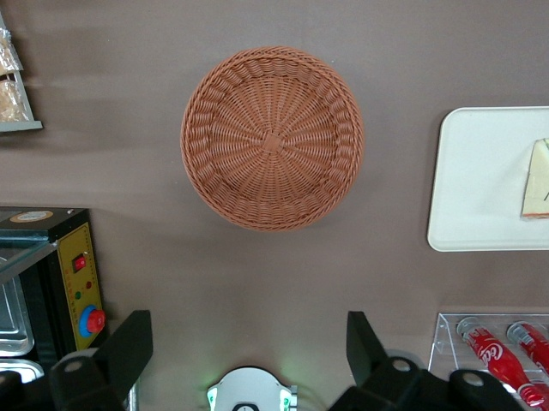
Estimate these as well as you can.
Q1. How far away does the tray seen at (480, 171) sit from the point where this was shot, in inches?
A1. 23.5 inches

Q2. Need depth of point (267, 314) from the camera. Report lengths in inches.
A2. 27.2 inches

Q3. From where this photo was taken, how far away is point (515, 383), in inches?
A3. 21.8 inches

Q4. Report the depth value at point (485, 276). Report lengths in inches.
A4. 26.0 inches

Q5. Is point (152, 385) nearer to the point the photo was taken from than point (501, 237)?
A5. no

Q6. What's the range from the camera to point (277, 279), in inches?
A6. 26.2 inches

